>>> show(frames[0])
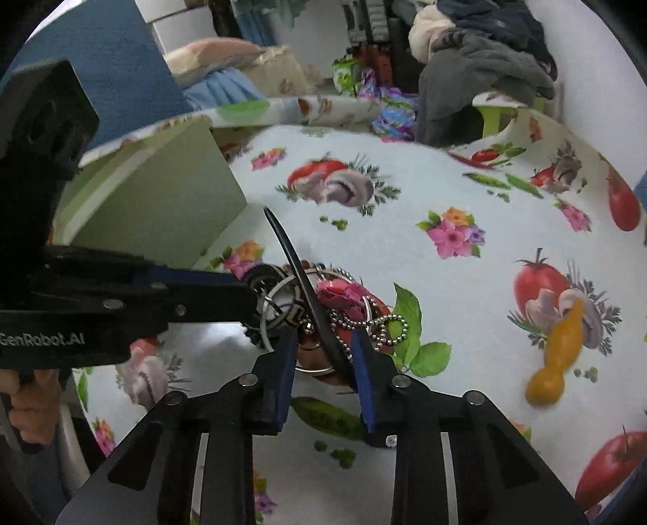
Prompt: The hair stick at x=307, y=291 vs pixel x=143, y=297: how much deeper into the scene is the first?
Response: 0.071 m

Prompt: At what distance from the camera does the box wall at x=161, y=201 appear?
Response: 0.163 m

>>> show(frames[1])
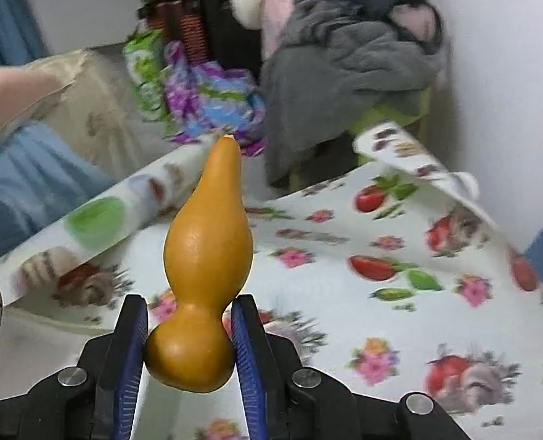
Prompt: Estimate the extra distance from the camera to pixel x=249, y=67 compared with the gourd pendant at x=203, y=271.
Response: 1.325 m

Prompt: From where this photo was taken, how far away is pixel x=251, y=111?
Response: 1.299 m

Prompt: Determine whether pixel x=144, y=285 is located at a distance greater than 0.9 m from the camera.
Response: no

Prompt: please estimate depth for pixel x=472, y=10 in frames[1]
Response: 0.644 m

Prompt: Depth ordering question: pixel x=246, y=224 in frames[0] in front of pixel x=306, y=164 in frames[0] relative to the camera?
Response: yes

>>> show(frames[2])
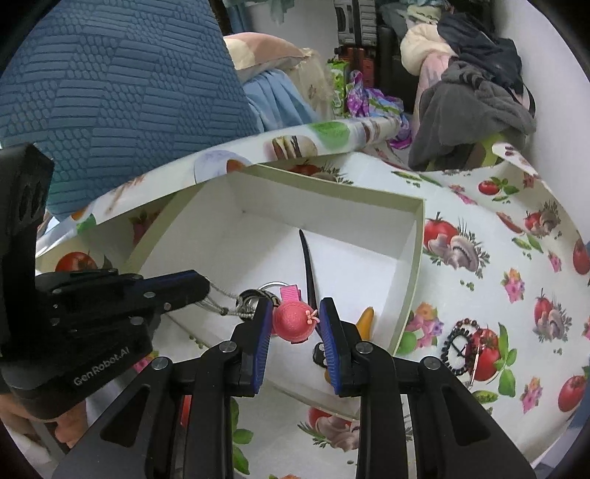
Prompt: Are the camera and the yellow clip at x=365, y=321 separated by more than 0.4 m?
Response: no

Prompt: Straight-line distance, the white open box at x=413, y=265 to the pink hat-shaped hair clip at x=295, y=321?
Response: 0.100 m

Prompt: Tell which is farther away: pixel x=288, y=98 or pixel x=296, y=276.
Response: pixel x=288, y=98

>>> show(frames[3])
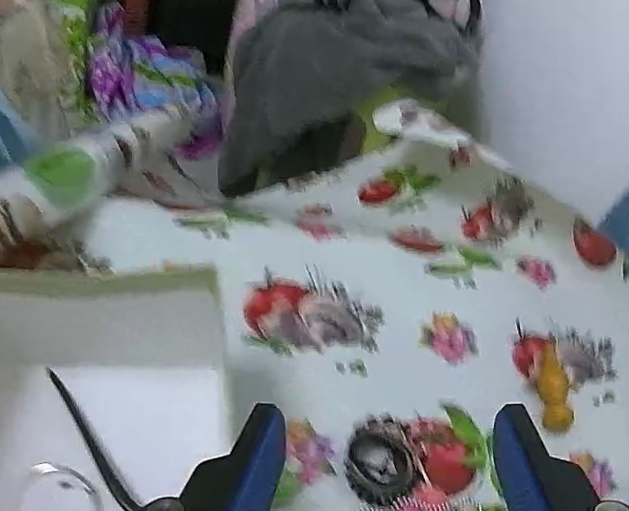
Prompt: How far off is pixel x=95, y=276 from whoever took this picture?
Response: 0.272 m

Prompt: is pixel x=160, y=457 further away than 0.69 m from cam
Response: no

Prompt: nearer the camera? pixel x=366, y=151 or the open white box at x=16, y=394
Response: the open white box at x=16, y=394

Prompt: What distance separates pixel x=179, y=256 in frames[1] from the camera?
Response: 0.112 m

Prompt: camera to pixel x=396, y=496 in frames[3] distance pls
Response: 0.310 m

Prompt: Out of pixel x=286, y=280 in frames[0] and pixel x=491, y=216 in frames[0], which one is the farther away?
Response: pixel x=491, y=216 in frames[0]

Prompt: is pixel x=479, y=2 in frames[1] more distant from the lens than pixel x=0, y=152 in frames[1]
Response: yes

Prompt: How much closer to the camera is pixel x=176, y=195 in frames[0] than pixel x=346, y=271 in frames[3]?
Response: 0.286 m

